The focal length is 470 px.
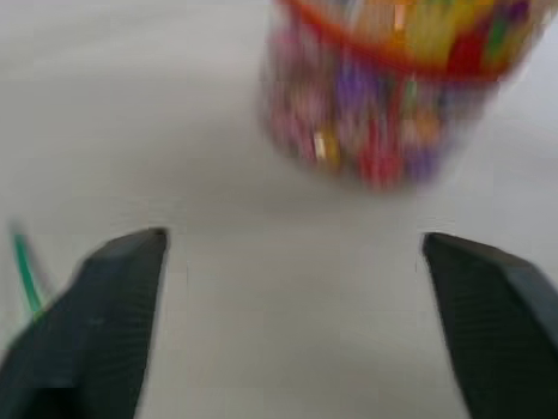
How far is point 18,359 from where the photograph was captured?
60mm

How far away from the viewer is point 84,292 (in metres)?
0.069

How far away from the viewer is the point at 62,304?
0.066m

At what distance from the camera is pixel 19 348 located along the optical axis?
6.1 centimetres

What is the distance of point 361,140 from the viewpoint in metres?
0.255

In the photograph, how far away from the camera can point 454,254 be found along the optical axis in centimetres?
9.2

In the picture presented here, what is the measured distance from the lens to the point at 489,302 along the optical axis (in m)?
0.077

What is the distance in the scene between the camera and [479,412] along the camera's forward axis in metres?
0.078

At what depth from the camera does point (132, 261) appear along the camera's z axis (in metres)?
0.078
